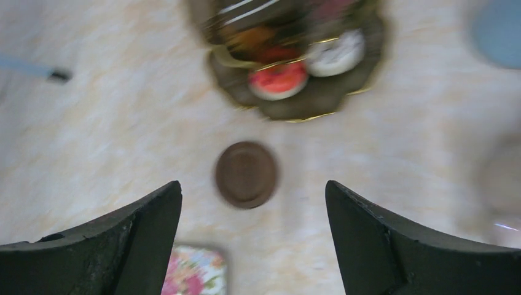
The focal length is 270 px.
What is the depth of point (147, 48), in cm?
44.1
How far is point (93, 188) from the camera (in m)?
0.40
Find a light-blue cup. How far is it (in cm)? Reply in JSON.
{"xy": [496, 24], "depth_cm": 29.1}
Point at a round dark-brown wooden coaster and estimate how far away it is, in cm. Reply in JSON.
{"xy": [246, 173], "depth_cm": 35.4}
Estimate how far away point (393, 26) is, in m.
0.36
